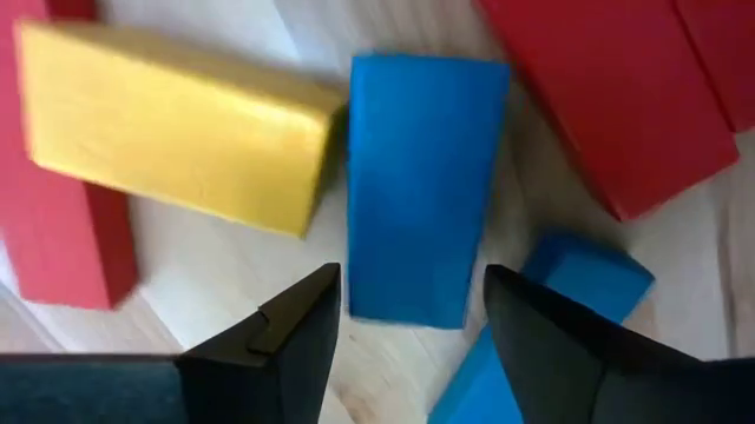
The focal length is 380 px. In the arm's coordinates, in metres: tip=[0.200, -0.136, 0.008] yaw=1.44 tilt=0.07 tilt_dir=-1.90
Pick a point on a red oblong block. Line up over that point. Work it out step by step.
Red oblong block: at (720, 19)
Spot straight below the gripper: (416, 282)
Offset right in the image ≈ 0.058 m
Offset up in the image ≈ 0.066 m
Image right, in the arm's axes = (cos(yaw), sin(yaw)) = (cos(1.44), sin(1.44)) = (0.130, 0.991)
Image up, in the arm's axes = (-sin(yaw), cos(yaw)) = (-0.991, 0.130)
Move = offset right · image right + offset up · image up = 0.058 · (0.130, 0.991) + 0.066 · (-0.991, 0.130) = (-0.058, 0.066) m
Goal = tip + move = (0.200, -0.136) + (-0.058, 0.066) = (0.142, -0.070) m
Length of the move = √((-0.058)² + 0.066²) = 0.088 m
Lined up before moving (within 0.02 m)? 0.088 ≥ 0.02, so no
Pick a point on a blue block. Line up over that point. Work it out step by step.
Blue block: at (426, 117)
Spot straight below the gripper: (416, 282)
Offset right in the image ≈ 0.000 m
Offset up in the image ≈ 0.047 m
Image right, in the arm's axes = (cos(yaw), sin(yaw)) = (cos(1.44), sin(1.44)) = (0.130, 0.991)
Image up, in the arm's axes = (-sin(yaw), cos(yaw)) = (-0.991, 0.130)
Move = offset right · image right + offset up · image up = 0.000 · (0.130, 0.991) + 0.047 · (-0.991, 0.130) = (-0.047, 0.006) m
Goal = tip + move = (0.200, -0.136) + (-0.047, 0.006) = (0.153, -0.130) m
Length of the move = √((-0.047)² + 0.006²) = 0.047 m
Lined up before moving (within 0.02 m)? 0.047 ≥ 0.02, so no
